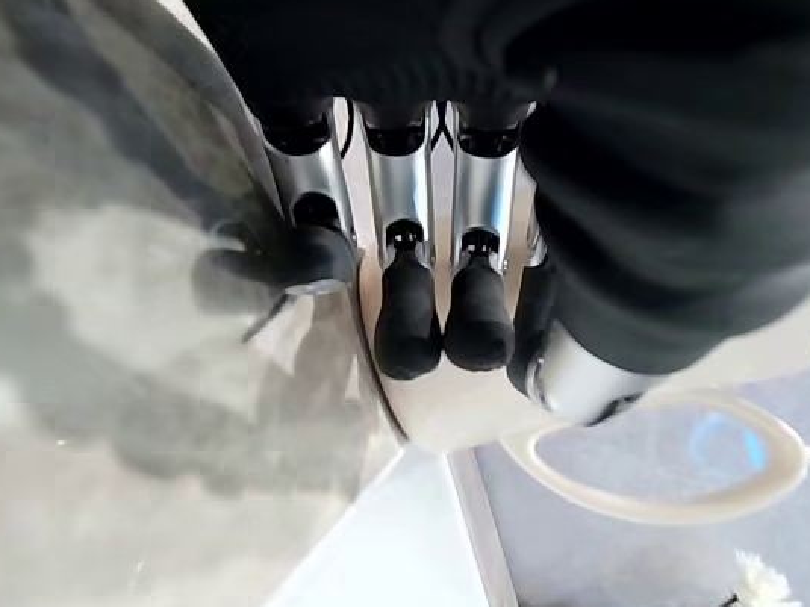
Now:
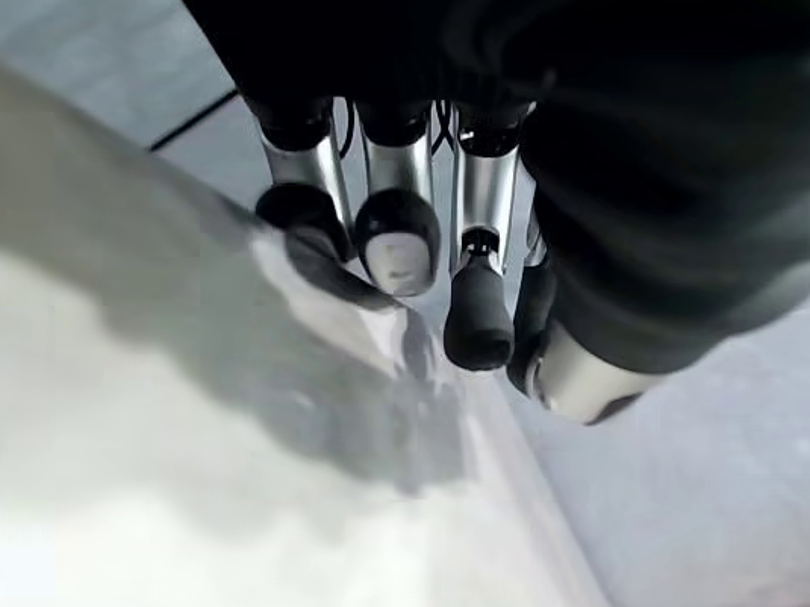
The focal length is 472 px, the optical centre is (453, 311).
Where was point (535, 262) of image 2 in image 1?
on the gripper
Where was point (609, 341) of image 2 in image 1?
on the gripper
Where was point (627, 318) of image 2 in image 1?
on the gripper
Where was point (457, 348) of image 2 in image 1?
on the gripper
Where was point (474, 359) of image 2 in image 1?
on the gripper
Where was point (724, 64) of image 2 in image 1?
on the gripper
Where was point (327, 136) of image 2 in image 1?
on the gripper
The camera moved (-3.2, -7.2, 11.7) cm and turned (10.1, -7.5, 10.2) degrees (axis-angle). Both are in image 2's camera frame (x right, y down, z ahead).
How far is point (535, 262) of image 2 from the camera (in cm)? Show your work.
Match in image 1: it moves with the camera, so can't triangulate
Estimated depth ≈ 12.2 cm
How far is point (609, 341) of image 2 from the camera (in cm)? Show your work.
Match in image 1: it moves with the camera, so can't triangulate
Estimated depth ≈ 7.8 cm
